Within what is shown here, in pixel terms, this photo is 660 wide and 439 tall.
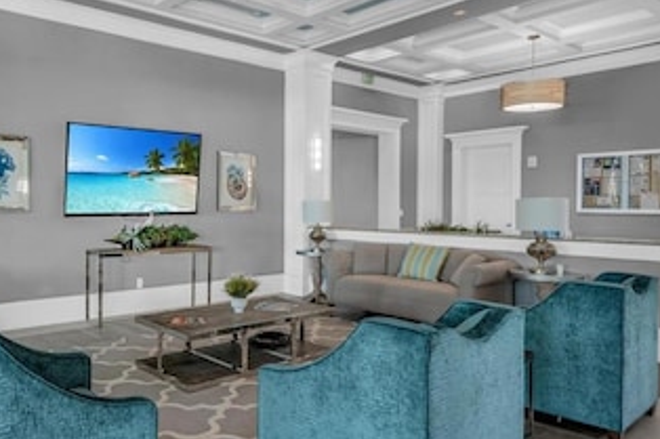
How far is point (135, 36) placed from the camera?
5.75 meters

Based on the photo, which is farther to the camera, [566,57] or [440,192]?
[440,192]

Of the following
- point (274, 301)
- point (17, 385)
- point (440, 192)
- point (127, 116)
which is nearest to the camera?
point (17, 385)

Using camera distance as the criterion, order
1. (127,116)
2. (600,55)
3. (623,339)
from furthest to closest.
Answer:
1. (600,55)
2. (127,116)
3. (623,339)

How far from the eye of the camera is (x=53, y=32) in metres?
5.06

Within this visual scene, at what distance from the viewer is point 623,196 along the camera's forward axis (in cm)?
832

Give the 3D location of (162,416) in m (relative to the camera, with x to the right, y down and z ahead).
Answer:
(-1.00, 1.17, 3.21)

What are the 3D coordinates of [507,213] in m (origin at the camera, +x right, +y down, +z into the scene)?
(2.64, -0.13, 9.55)

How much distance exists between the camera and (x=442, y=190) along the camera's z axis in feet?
33.4

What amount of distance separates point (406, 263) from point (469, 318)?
12.2 ft

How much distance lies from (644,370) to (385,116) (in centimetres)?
632

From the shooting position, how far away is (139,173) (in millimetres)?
5804

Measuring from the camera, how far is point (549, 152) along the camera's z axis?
29.4ft

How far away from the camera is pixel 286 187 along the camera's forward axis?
762 cm

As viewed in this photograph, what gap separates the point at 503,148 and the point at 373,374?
8025mm

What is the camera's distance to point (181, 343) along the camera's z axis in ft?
15.5

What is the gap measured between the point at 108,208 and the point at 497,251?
402 centimetres

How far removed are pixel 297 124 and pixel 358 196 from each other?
4.18 metres

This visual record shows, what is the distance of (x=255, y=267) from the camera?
7.24 m

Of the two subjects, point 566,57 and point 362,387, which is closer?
point 362,387

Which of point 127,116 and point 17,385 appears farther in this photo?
point 127,116

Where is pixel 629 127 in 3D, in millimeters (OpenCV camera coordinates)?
(3761, -1238, 8261)

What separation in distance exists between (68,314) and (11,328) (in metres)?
0.57
